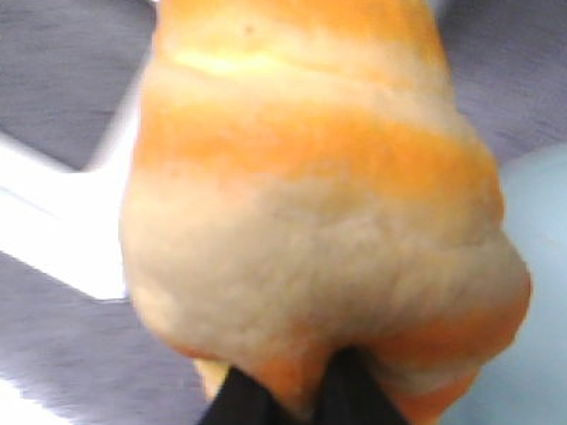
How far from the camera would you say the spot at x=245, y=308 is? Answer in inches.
4.1 inches
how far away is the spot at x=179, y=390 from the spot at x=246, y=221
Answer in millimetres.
219 millimetres
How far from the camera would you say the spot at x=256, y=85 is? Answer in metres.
0.108 metres
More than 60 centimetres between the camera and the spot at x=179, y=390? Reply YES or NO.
NO
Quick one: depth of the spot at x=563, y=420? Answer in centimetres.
30.7 centimetres
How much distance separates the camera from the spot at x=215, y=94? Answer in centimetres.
10.9 centimetres
